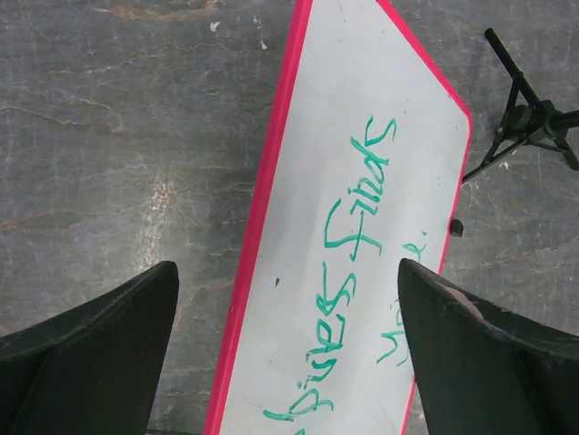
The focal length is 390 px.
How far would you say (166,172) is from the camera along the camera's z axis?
35.5 centimetres

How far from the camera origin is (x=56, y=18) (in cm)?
33.1

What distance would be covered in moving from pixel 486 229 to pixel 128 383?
41.1 centimetres

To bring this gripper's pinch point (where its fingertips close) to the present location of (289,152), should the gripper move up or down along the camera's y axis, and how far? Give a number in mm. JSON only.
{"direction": "up", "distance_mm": 48}

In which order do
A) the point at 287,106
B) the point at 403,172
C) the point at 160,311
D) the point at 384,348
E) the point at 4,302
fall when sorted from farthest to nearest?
the point at 4,302 → the point at 384,348 → the point at 403,172 → the point at 287,106 → the point at 160,311

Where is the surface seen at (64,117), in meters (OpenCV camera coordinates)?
(-0.194, -0.086, 0.337)

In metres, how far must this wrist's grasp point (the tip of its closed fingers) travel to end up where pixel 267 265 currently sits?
0.03

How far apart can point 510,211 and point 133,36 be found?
41.8cm

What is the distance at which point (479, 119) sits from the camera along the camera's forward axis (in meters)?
0.41

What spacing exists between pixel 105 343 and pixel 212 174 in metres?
0.28

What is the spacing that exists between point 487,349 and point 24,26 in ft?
1.33

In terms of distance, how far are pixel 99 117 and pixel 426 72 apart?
0.27 m

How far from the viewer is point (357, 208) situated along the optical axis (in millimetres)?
234

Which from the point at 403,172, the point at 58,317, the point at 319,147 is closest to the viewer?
the point at 58,317

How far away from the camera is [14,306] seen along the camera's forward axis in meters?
0.34

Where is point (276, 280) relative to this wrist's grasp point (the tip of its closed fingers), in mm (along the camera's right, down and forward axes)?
(-5, 11, 36)

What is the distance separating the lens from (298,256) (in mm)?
195

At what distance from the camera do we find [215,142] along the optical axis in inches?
14.25

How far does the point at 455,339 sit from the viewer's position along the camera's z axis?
3.74 inches

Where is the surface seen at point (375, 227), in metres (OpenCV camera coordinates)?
(0.057, 0.006, 0.258)

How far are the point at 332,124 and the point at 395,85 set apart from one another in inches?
2.86

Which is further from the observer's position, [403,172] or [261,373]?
[403,172]

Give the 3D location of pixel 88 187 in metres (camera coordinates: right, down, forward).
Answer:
(-0.177, -0.027, 0.343)

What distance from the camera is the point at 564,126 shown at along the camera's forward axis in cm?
33.3

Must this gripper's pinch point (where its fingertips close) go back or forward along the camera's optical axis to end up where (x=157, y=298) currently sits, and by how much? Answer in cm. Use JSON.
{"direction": "back", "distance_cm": 2.5}

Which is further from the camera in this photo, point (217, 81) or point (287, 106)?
point (217, 81)

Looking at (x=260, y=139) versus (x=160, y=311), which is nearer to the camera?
(x=160, y=311)
